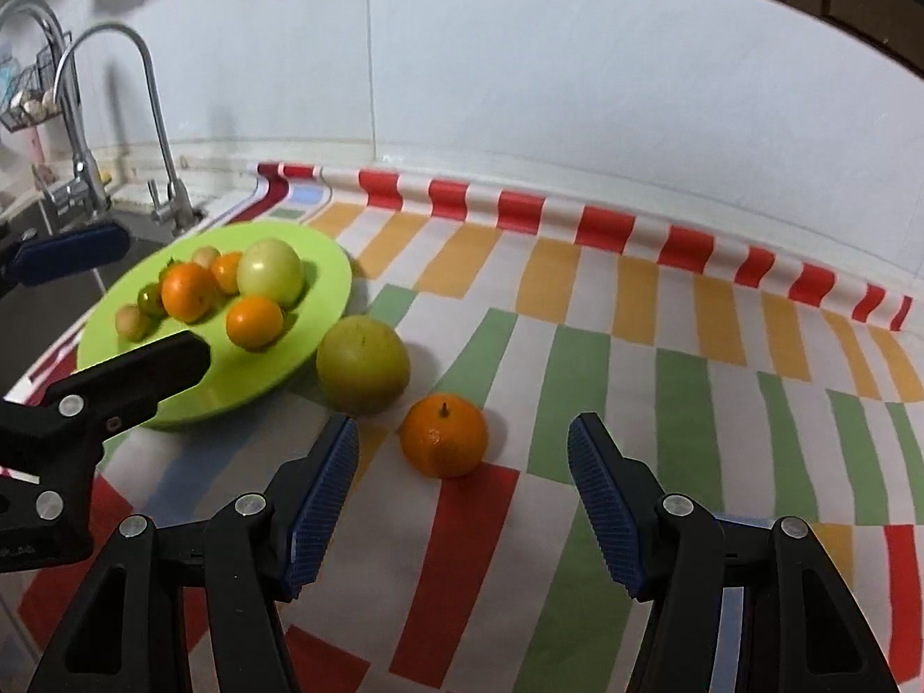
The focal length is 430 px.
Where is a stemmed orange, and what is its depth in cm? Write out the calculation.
Pixel: (445, 437)
Edges: (400, 443), (488, 428)
Span in the image = √((488 − 400)² + (443 − 428)²) = 89 px
True span ≈ 4.0 cm
Distance = focal length × true span ÷ span in the image = 430 × 4.0 ÷ 89 = 19.3 cm
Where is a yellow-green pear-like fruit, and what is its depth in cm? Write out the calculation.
Pixel: (362, 364)
Edges: (327, 332), (395, 400)
Span in the image = √((395 − 327)² + (400 − 332)²) = 96 px
True span ≈ 4.8 cm
Distance = focal length × true span ÷ span in the image = 430 × 4.8 ÷ 96 = 21.5 cm
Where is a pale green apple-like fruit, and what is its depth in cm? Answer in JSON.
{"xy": [270, 271], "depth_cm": 25.9}
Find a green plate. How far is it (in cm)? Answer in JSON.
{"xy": [325, 271], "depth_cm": 29.7}
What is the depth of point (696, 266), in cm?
33.2
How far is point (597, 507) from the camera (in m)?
0.090
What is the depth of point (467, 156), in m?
0.373
